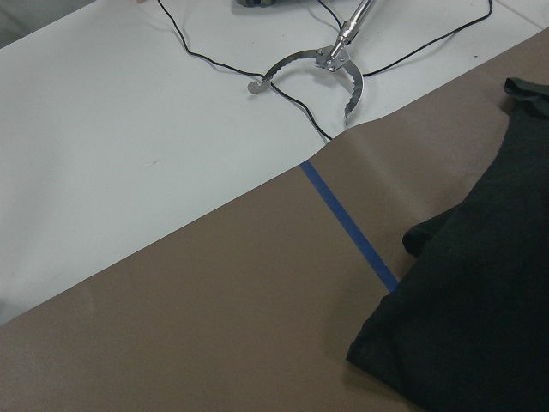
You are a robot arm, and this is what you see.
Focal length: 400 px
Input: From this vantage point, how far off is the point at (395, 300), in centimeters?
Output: Maybe 29 cm.
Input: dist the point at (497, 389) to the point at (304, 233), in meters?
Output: Best guess: 0.18 m.
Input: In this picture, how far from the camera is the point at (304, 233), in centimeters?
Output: I'd say 35 cm.
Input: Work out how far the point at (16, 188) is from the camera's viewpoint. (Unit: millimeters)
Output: Roughly 599 mm from the viewpoint.
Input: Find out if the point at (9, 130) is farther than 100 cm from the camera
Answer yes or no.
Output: no
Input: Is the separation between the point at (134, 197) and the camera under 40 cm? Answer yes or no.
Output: no
